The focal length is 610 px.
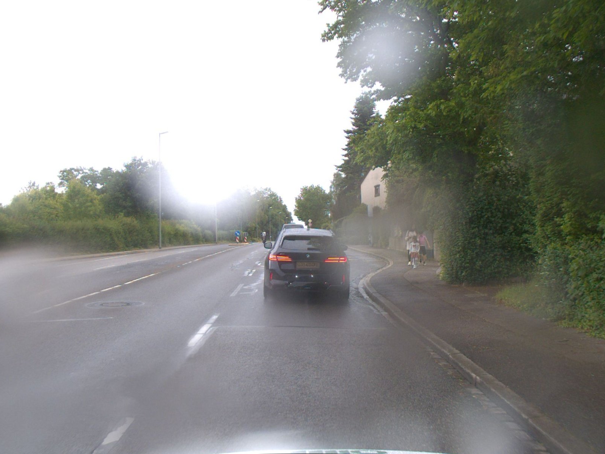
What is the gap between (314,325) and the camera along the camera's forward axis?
32.8ft

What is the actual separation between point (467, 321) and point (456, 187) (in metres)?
6.01

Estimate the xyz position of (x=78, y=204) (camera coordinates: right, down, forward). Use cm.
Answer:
(-1678, -159, 4582)

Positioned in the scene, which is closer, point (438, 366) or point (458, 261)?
point (438, 366)

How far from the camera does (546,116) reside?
31.0 ft

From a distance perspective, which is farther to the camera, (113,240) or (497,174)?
(113,240)

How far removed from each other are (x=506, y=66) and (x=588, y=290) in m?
3.13

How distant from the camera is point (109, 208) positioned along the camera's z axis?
184 ft

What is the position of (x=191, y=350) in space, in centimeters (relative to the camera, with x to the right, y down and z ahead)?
(-141, 149, 779)

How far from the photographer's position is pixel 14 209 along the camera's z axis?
40765mm

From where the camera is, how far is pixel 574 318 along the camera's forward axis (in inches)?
349

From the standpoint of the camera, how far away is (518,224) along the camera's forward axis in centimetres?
1451

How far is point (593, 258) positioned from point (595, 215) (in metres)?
0.67

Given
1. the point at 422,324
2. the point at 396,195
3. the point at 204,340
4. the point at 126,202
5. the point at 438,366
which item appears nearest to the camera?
the point at 438,366

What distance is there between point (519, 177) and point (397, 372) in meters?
10.2

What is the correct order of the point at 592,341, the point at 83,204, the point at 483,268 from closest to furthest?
the point at 592,341
the point at 483,268
the point at 83,204

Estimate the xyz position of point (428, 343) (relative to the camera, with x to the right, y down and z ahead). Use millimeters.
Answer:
(1739, 1534, 8436)

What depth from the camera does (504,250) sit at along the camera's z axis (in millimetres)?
14478

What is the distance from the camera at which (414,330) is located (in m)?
9.62

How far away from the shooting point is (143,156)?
185 ft

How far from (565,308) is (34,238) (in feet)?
112

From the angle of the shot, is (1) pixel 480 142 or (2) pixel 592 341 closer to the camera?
(2) pixel 592 341

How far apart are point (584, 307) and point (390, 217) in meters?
36.1
